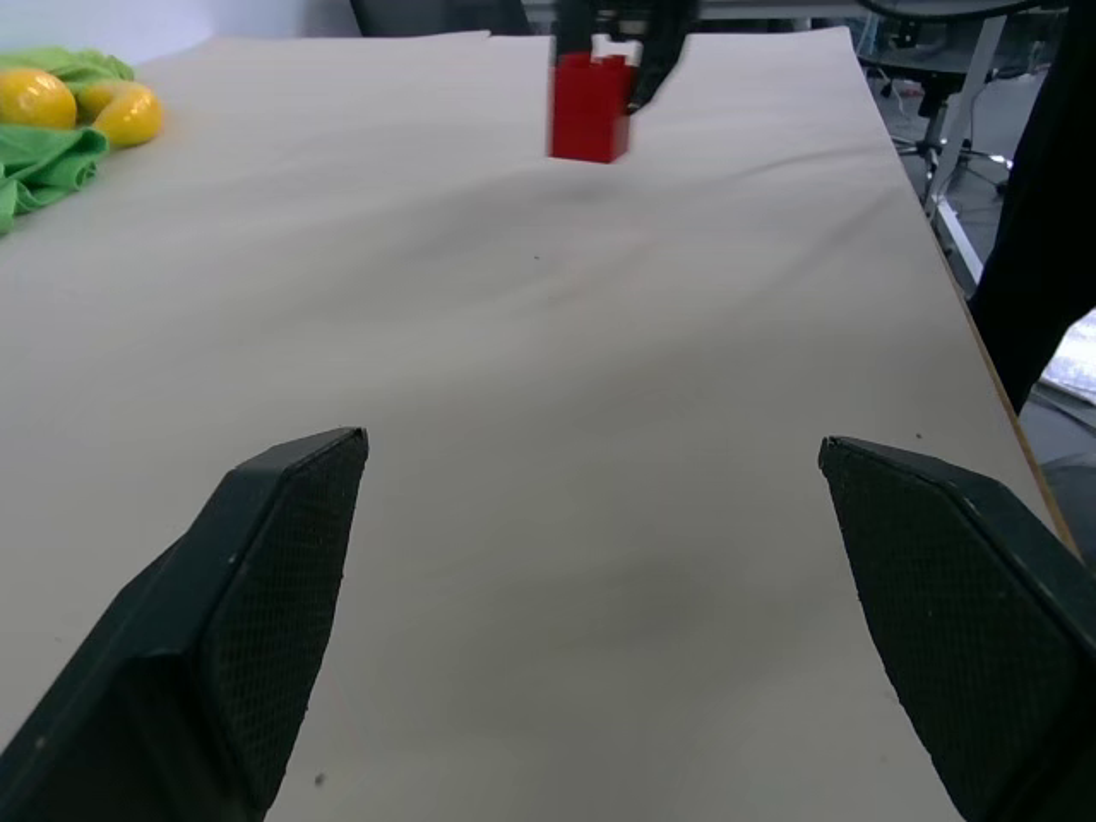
Am I right that the red cube @ (588, 129) is wider than 7.5 cm? Answer in JSON. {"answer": false}
